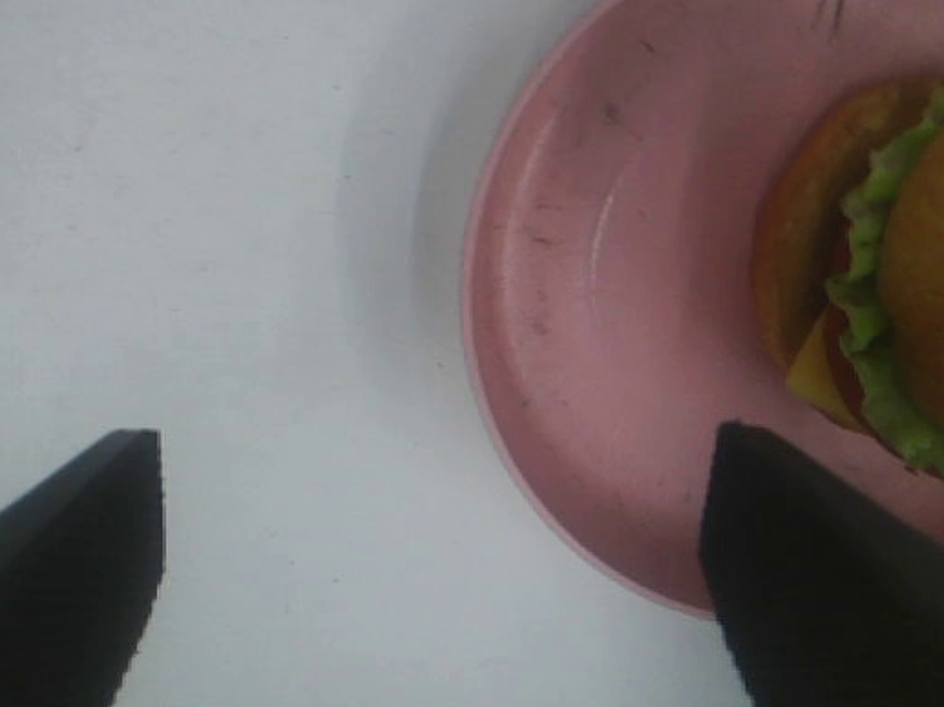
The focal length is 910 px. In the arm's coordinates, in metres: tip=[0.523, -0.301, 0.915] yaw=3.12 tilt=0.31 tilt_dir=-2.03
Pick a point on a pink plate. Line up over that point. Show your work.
Pink plate: pixel (614, 348)
Going straight down, the gripper lands at: (358, 324)
Gap right in the picture ~ 0.076 m
Gap up in the picture ~ -0.008 m
Picture right, in the arm's axes = (cos(yaw), sin(yaw)) = (cos(3.12), sin(3.12)) = (-1.000, 0.022)
Picture up, in the arm's axes = (-sin(yaw), cos(yaw)) = (-0.022, -1.000)
Move = gap right * picture right + gap up * picture up = 0.076 * (-1.000, 0.022) + (-0.008) * (-0.022, -1.000) = (-0.076, 0.010) m
Goal = tip + move = (0.523, -0.301) + (-0.076, 0.010) = (0.447, -0.291) m
Distance to move = sqrt((-0.076)**2 + 0.010**2) = 0.077 m
Lined up before the move (within 0.02 m)? 0.077 >= 0.02, so no
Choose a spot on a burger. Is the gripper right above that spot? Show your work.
Burger: pixel (886, 227)
Going straight down, the gripper lands at: (358, 324)
Gap right in the picture ~ 0.131 m
Gap up in the picture ~ 0.030 m
Picture right, in the arm's axes = (cos(yaw), sin(yaw)) = (cos(3.12), sin(3.12)) = (-1.000, 0.022)
Picture up, in the arm's axes = (-sin(yaw), cos(yaw)) = (-0.022, -1.000)
Move = gap right * picture right + gap up * picture up = 0.131 * (-1.000, 0.022) + 0.030 * (-0.022, -1.000) = (-0.132, -0.027) m
Goal = tip + move = (0.523, -0.301) + (-0.132, -0.027) = (0.391, -0.328) m
Distance to move = sqrt((-0.132)**2 + (-0.027)**2) = 0.135 m
Lined up (within 0.02 m)? 0.135 >= 0.02, so no
